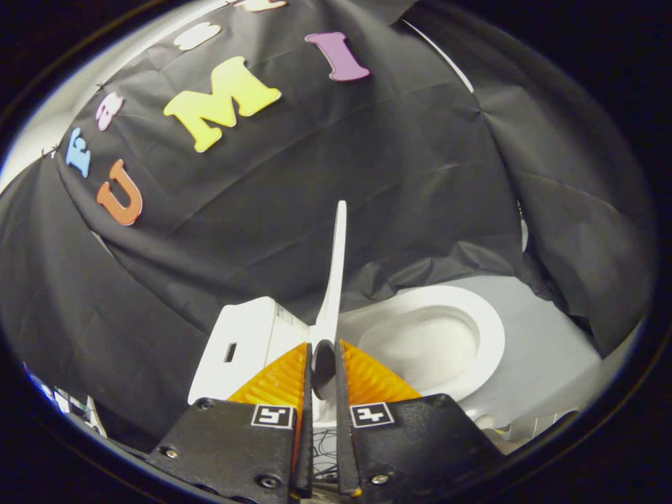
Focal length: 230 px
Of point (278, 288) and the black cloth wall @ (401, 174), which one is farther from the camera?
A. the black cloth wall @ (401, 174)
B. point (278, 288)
B.
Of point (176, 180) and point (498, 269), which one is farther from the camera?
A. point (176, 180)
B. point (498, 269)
B.
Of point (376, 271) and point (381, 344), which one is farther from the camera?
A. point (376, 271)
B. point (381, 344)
A.
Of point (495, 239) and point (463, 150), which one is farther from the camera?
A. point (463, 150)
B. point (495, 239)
B.
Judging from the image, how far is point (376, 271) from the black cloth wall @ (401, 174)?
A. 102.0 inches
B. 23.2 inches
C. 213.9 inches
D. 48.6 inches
B.
